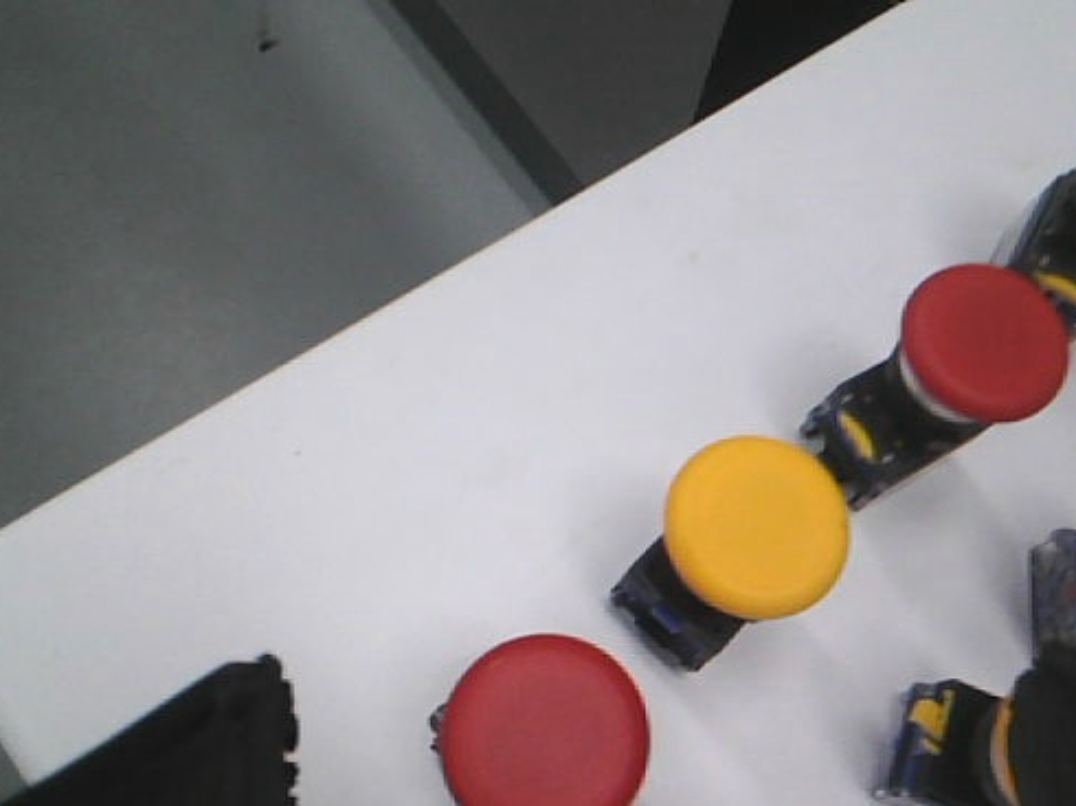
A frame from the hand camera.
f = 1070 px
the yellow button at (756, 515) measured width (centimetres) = 3.7
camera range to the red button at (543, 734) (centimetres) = 19.5
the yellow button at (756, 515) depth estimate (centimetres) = 21.4
